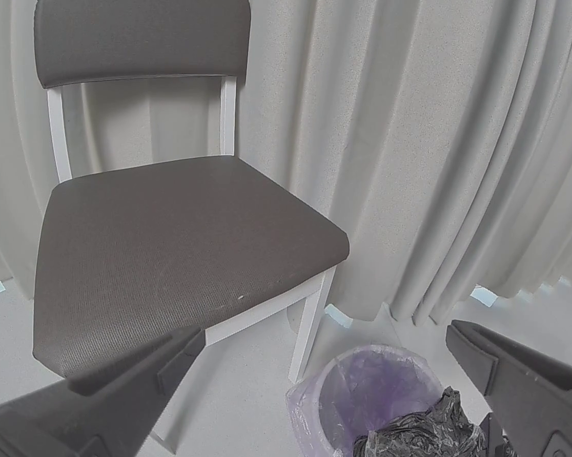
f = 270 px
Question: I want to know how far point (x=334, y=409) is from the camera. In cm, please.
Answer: Approx. 36 cm

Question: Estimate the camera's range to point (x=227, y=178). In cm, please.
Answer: Approx. 46 cm

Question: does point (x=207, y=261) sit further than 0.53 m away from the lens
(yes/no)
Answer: No

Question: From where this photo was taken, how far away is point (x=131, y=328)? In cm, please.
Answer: Approx. 21 cm

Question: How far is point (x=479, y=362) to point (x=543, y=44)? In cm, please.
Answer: Approx. 61 cm

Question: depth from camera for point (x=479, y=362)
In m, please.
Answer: Approx. 0.07 m

